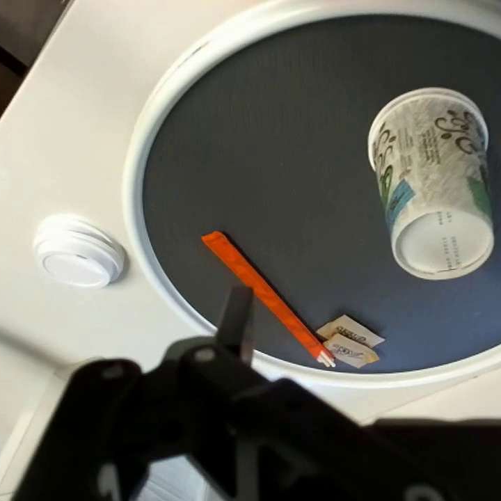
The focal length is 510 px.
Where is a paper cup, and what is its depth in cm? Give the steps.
Pixel: (427, 136)
Endpoints: (379, 187), (486, 181)
Span in pixels = √((486 - 379)² + (187 - 181)²) = 107 px
Real span ≈ 7.0 cm
Distance from the camera = focal length × real span / span in pixels = 510 × 7.0 / 107 = 33.4 cm
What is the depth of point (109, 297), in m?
0.609
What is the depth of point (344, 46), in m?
0.358
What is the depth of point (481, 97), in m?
0.375
